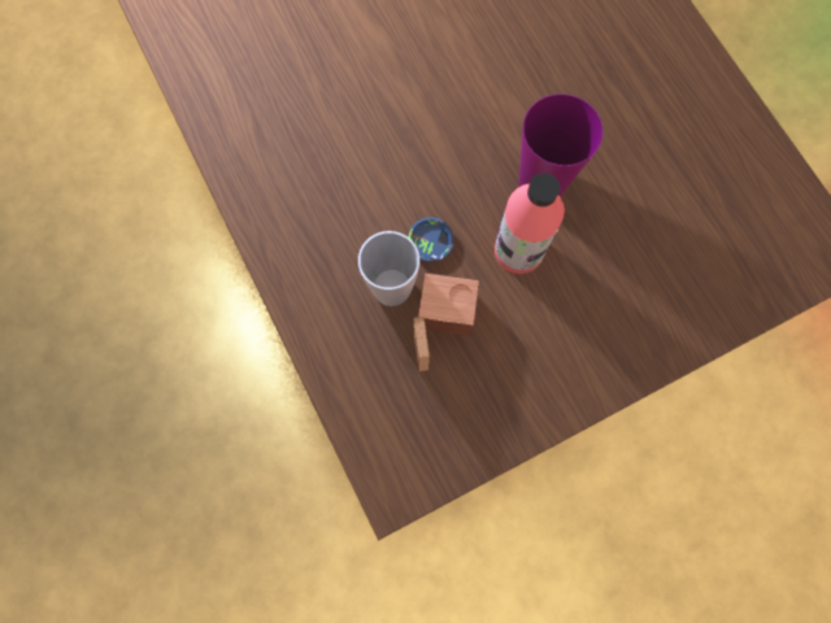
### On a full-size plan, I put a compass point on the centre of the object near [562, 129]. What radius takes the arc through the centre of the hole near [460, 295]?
19.1 cm

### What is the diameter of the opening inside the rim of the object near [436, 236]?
4.9 cm

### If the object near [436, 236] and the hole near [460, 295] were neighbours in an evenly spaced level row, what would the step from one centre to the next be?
8.7 cm

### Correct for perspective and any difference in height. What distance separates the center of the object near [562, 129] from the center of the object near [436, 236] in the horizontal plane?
15.8 cm

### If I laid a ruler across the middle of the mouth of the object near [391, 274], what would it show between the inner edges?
6.1 cm

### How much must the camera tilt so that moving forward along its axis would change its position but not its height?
75 degrees

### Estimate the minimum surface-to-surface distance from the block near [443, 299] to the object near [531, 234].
4.7 cm

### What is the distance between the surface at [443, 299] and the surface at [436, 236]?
10.5 cm

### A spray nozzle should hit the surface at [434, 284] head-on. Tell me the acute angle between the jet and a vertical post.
0 degrees

